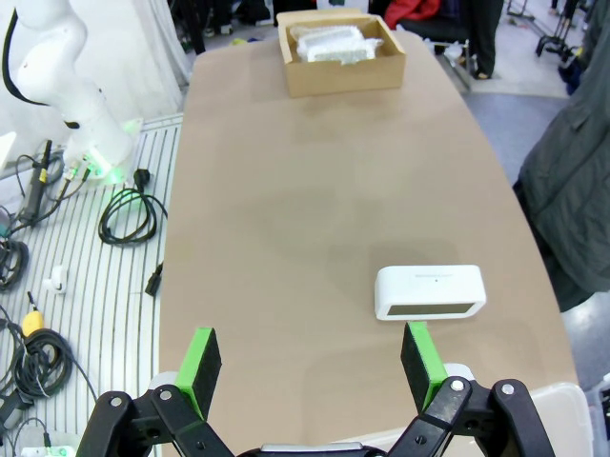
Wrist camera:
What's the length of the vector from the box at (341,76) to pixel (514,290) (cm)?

50.3 centimetres

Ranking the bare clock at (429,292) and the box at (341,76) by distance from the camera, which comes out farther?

The box

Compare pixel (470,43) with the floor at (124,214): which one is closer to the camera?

The floor at (124,214)

